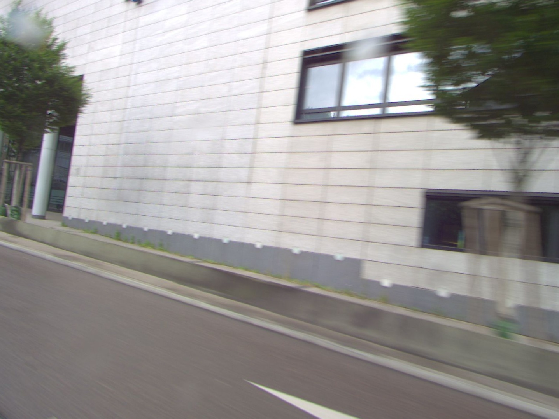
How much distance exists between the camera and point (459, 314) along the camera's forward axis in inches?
347

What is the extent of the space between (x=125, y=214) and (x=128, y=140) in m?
3.20

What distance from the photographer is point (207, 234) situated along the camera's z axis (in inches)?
560

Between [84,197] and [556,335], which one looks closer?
[556,335]

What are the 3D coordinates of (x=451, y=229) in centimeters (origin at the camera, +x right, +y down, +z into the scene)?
(657, 71, 1410)

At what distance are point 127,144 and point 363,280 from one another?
41.4 ft

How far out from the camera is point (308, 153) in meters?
12.1

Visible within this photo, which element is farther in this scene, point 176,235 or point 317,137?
point 176,235

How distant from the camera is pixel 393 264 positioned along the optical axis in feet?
33.6

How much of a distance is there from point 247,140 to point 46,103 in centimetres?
690

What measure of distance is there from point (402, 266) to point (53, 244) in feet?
29.6

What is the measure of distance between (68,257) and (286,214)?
597 centimetres

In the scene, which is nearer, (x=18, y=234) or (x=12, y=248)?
(x=12, y=248)

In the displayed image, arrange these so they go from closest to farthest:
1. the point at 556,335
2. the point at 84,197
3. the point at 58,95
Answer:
the point at 556,335, the point at 58,95, the point at 84,197

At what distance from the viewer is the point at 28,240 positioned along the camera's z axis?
10.9m

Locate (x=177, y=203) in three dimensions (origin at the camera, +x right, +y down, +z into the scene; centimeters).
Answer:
(-395, -20, 1545)

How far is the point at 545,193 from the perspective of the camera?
8.15m

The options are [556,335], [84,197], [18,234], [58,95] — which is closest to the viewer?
[556,335]

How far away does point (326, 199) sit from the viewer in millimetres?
11473

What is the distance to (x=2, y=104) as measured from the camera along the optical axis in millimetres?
13509

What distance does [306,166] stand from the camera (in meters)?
12.0

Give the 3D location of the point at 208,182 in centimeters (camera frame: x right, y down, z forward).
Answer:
(-258, -93, 1455)

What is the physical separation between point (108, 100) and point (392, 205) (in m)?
15.2
